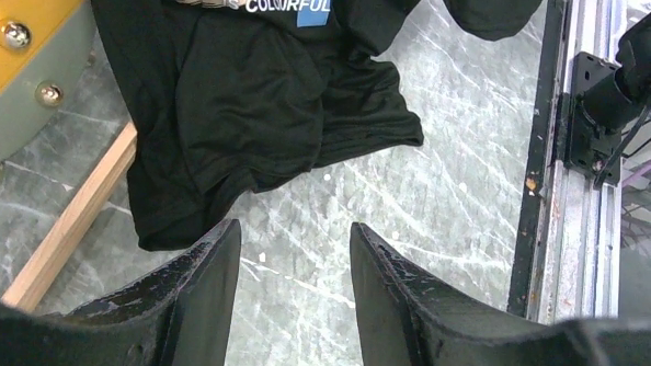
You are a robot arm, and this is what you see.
does the gripper need to shift left to line up with the t-shirt at (242,22)
yep
How far to go forward till I'm level with the t-shirt at (242,22)? Reply in plain English.
Approx. 31.0 centimeters.
